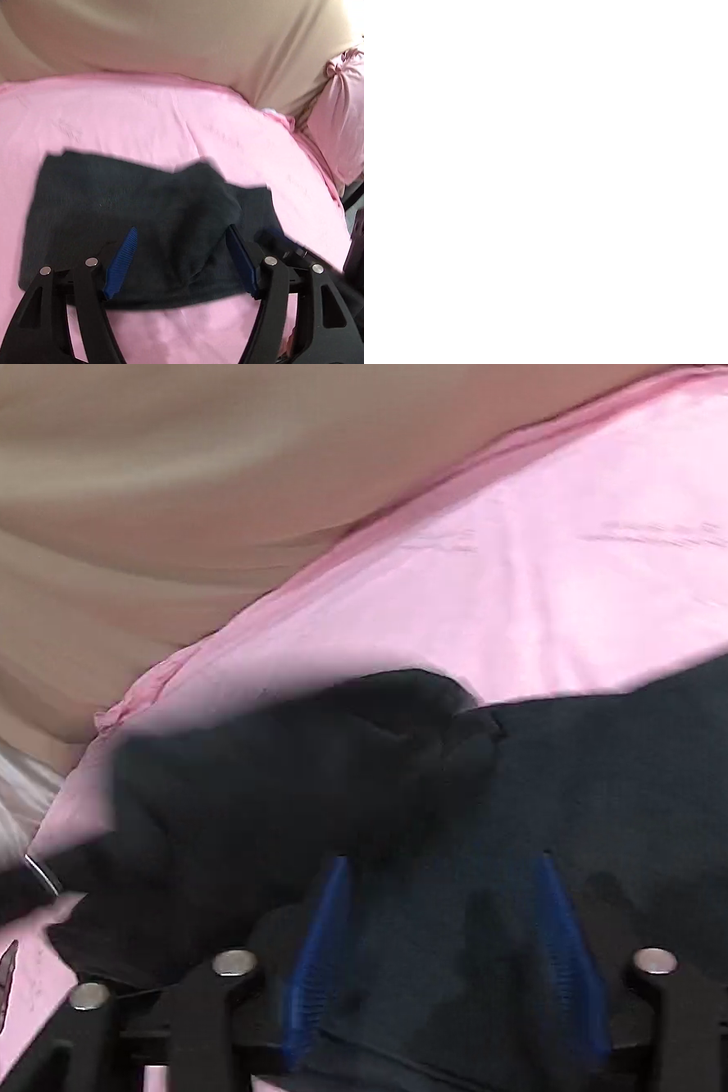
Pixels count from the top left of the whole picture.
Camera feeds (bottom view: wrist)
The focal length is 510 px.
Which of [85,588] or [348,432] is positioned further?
[85,588]

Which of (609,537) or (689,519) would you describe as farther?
(609,537)

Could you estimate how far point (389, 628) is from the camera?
0.41 m

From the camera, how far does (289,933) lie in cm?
8.8

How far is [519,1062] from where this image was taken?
0.411ft

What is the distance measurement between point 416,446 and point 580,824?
1.295ft

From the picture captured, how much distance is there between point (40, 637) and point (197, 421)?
1.427 feet

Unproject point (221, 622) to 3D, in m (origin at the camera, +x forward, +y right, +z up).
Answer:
(0.623, -0.184, 0.133)

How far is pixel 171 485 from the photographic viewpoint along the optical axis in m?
0.42

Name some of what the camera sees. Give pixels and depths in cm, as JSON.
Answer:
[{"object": "beige fabric", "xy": [194, 394], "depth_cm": 35.3}, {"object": "pants", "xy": [669, 796], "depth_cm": 15.1}]

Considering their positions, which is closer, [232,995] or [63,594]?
[232,995]

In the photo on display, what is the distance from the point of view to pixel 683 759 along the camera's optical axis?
15.6 centimetres

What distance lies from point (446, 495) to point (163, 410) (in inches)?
11.65

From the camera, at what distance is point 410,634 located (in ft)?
1.26

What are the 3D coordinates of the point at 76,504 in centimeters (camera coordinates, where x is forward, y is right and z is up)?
(43.0, -30.9, 22.9)

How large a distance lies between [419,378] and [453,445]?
0.09 meters

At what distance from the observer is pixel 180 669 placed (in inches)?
27.52

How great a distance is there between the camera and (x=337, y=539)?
21.05 inches
